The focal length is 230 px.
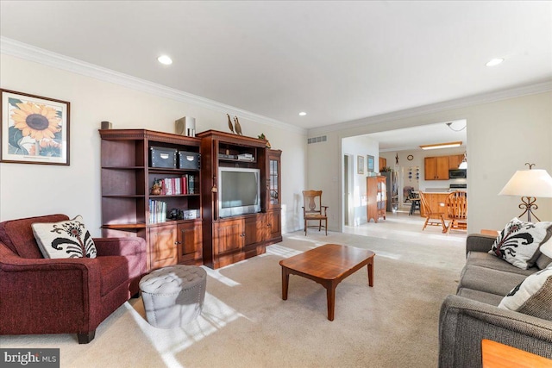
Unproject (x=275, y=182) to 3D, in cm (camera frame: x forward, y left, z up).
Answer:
(462, 1, 3)

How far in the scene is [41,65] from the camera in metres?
2.50

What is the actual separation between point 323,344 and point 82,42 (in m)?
3.53

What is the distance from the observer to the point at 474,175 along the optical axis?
3930mm

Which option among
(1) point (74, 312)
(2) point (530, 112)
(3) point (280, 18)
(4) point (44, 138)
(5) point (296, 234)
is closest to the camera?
(1) point (74, 312)

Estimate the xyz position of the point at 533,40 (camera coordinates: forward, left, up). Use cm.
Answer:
(235, -261, 145)

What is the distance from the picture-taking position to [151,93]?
332cm

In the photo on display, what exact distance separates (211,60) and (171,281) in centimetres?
239

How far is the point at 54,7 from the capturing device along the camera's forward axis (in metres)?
1.87

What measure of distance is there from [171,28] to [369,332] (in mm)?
3134

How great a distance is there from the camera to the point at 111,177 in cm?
295

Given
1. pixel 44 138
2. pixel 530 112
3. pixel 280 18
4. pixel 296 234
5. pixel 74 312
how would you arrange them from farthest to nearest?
pixel 296 234 → pixel 530 112 → pixel 44 138 → pixel 280 18 → pixel 74 312

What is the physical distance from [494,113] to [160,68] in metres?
5.07

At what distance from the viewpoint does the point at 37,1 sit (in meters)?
1.80

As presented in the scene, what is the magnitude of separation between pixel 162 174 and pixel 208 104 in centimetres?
146

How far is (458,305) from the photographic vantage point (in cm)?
107

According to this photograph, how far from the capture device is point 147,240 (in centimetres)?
283

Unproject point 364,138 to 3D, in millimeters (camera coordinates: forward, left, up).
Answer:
(7012, -2679, 1385)

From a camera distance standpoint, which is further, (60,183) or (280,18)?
(60,183)

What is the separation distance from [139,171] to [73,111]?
94 centimetres

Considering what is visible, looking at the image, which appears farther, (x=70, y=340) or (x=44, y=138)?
(x=44, y=138)

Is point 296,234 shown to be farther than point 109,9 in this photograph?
Yes

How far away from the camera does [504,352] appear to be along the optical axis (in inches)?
30.8
